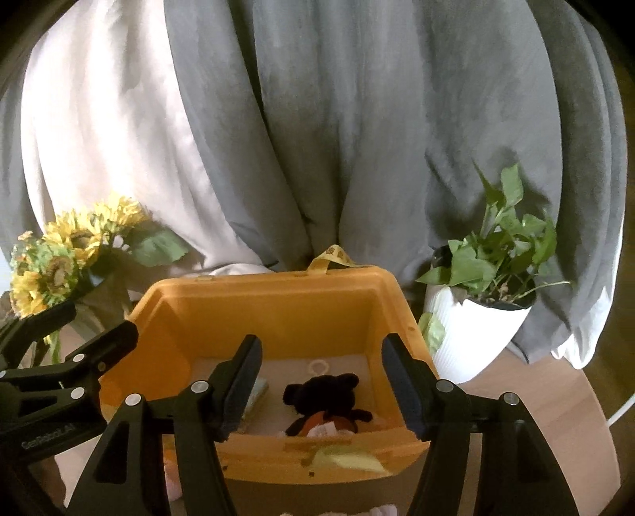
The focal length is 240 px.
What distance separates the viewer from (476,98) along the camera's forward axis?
0.193m

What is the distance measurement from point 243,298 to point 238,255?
172mm

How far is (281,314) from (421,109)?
28.3 centimetres

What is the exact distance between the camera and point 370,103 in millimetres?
199

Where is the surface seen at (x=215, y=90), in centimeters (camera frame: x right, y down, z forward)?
(-12.3, -21.2, 20.6)

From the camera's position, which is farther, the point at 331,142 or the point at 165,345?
the point at 331,142

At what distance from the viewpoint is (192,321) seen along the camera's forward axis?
0.278m

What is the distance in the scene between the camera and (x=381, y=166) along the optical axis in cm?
24.1

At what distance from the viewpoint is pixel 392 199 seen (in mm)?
268

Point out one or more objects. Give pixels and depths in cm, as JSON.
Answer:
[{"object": "white pot", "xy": [483, 317], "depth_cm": 19.3}]

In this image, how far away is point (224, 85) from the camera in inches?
7.90

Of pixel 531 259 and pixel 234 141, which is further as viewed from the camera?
pixel 234 141

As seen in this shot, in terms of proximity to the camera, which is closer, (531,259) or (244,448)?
(244,448)

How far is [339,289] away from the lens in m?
0.262

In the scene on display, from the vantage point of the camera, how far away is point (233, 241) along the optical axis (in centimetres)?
40.5

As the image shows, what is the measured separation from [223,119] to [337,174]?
0.165 meters

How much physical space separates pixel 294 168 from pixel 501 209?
24.9 centimetres

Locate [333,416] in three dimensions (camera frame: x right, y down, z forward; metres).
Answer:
(0.010, 0.117, 0.175)
